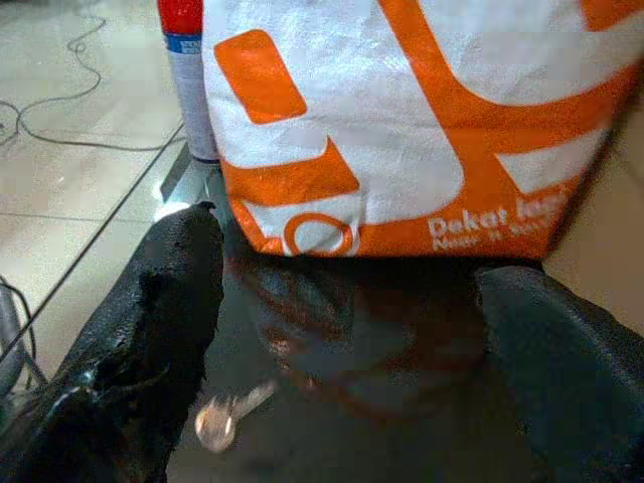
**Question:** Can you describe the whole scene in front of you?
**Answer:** I see a white and orange bag standing on a dark, glossy surface, with a red-topped can beside it and a small shiny metal object, which looks like a key, lying in front. My two black gripper fingers come in from the left and right. Beyond the surface there is a pale tiled floor with a thin cable running across it.

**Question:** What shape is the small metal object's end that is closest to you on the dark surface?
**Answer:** The end closest to me is rounded.

**Question:** Which one is farther, camera-wise: the keys at (x=226, y=415) or the surface at (x=191, y=291)?
**Answer:** The keys at (x=226, y=415).

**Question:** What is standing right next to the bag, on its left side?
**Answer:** A can with a red top is standing just to the left of the bag.

**Question:** How far is the surface at (x=252, y=441) from where the picture was taken? No need to be exact.
**Answer:** 25 cm.

**Question:** Along the viewing direction, how far away is the surface at (x=336, y=111)? No need to be exact.
**Answer:** 26 cm.

